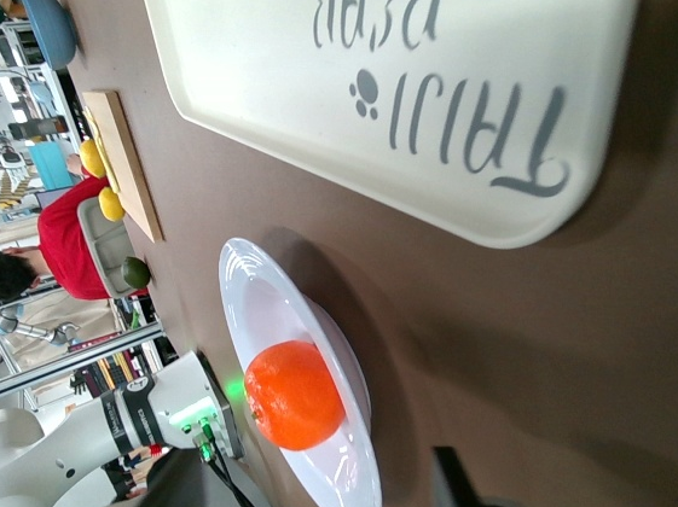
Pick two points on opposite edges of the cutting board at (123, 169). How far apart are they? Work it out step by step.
Physical span: about 24.0 cm
Endpoints: (98, 91), (143, 230)
Apparent span = sqrt((143 - 98)^2 + (230 - 91)^2) = 146 px
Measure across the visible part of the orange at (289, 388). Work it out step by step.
Physical span: about 7.0 cm
Endpoints: (273, 345), (312, 445)
Apparent span = sqrt((312 - 273)^2 + (445 - 345)^2) = 107 px
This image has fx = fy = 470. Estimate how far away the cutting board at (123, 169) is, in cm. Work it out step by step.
Distance from the camera = focal length * physical span / apparent span = 470 * 24.0 / 146 = 77.3 cm
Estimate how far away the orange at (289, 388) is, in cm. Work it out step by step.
Distance from the camera = focal length * physical span / apparent span = 470 * 7.0 / 107 = 30.7 cm
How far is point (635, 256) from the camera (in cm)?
12.4
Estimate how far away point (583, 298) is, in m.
0.142
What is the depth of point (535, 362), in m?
0.168
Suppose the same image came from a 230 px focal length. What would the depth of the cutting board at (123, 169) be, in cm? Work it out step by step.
Distance from the camera = focal length * physical span / apparent span = 230 * 24.0 / 146 = 37.8 cm
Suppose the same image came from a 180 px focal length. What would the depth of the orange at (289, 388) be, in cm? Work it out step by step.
Distance from the camera = focal length * physical span / apparent span = 180 * 7.0 / 107 = 11.8 cm
